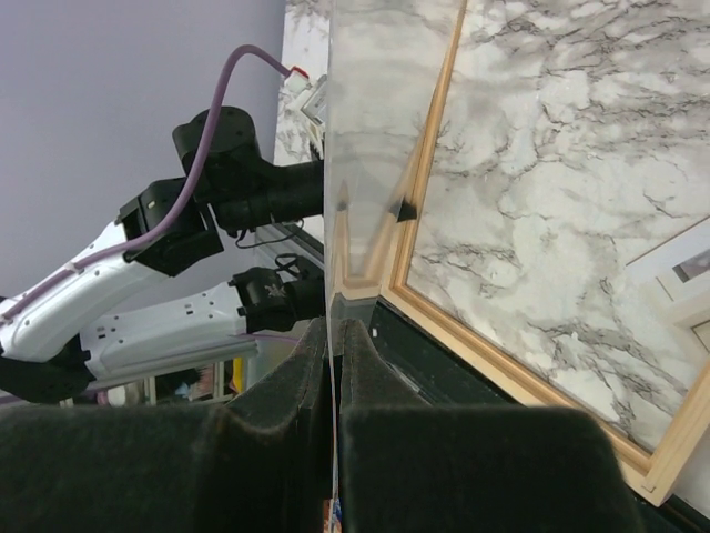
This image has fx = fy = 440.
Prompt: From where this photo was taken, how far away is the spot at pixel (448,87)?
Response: 17.6in.

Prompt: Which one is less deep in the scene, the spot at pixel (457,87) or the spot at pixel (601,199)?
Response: The spot at pixel (601,199).

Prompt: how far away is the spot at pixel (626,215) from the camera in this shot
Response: 12.6in.

